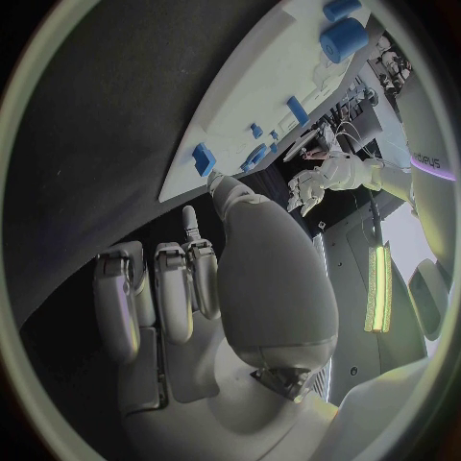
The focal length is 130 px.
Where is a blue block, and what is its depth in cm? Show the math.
Pixel: (206, 160)
Edges: (195, 164), (212, 153)
Size in the image = √((212 - 195)² + (164 - 153)²) = 20 px
True size ≈ 2.1 cm
Depth = focal length × true size / size in the image = 130 × 2.1 / 20 = 13.7 cm
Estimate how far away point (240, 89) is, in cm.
7.9
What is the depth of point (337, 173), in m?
0.306
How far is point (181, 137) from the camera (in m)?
0.114
